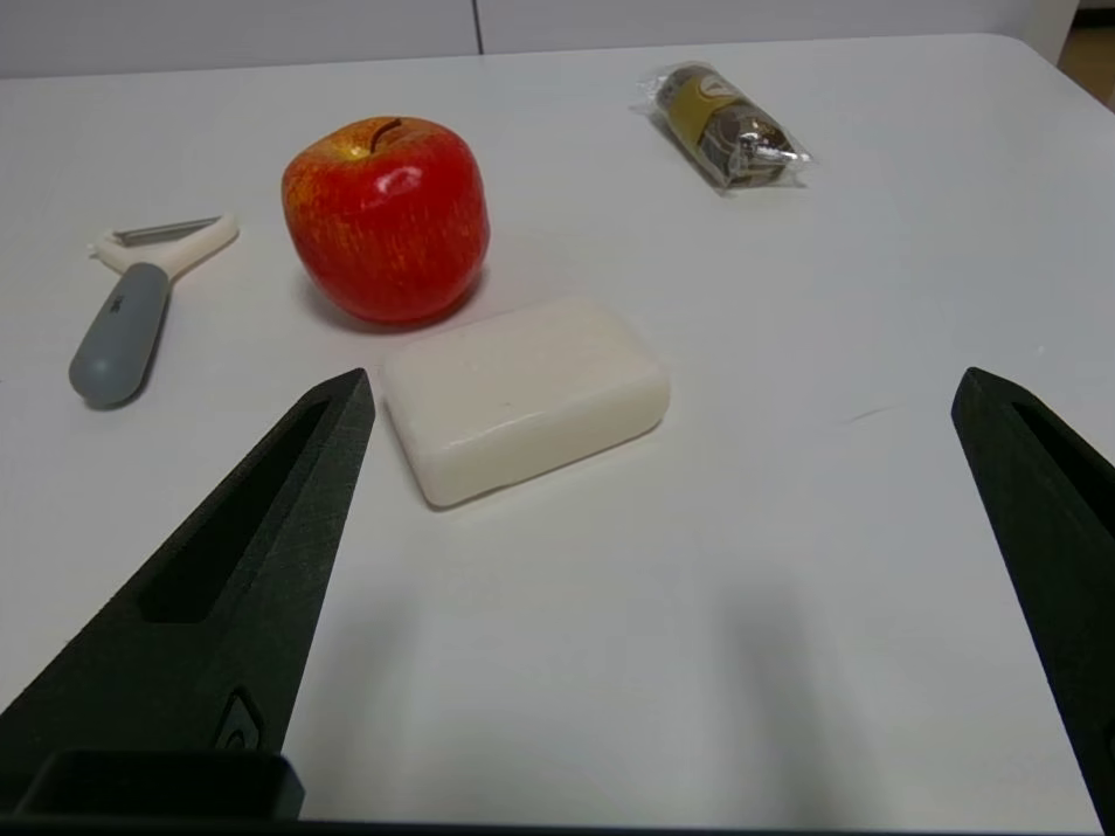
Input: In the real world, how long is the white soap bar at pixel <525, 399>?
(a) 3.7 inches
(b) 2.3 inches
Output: (a) 3.7 inches
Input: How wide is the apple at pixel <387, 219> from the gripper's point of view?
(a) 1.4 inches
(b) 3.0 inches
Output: (b) 3.0 inches
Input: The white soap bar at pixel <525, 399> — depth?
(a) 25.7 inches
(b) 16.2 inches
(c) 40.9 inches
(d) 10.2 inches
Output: (d) 10.2 inches
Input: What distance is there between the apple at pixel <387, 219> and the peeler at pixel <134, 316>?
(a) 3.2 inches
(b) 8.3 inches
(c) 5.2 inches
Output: (c) 5.2 inches
